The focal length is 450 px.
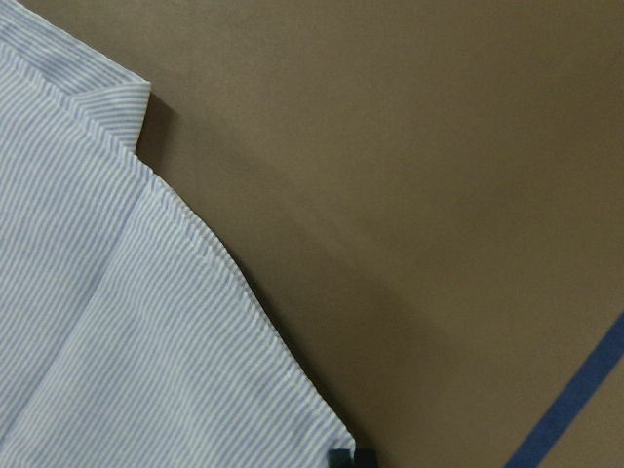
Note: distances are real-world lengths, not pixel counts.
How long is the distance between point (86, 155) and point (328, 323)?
0.420ft

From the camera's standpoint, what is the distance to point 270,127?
0.651ft

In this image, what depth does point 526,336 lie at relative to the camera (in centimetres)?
18.1

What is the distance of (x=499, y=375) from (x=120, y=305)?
0.162 m

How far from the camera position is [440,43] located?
0.629 ft

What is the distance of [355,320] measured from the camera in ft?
0.623

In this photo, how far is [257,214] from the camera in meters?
0.197

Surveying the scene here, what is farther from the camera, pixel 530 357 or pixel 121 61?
pixel 121 61

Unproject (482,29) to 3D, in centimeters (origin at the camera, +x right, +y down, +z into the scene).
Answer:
(7.1, -8.6, 19.0)

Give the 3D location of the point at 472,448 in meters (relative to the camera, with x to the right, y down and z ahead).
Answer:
(0.064, 0.087, 0.182)

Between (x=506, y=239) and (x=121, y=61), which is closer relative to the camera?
(x=506, y=239)

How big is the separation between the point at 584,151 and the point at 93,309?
0.218 m

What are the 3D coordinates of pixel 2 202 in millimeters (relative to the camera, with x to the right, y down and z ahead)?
(-140, -14, 202)

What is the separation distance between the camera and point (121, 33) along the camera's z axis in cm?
20.9

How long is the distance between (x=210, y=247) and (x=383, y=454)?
0.371 ft

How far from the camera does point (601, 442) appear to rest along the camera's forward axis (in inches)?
6.93

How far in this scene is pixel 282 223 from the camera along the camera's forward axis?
7.70 inches

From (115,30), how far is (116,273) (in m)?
0.113

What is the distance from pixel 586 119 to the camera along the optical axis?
183 millimetres

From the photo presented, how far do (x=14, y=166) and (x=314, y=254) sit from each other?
5.53 inches
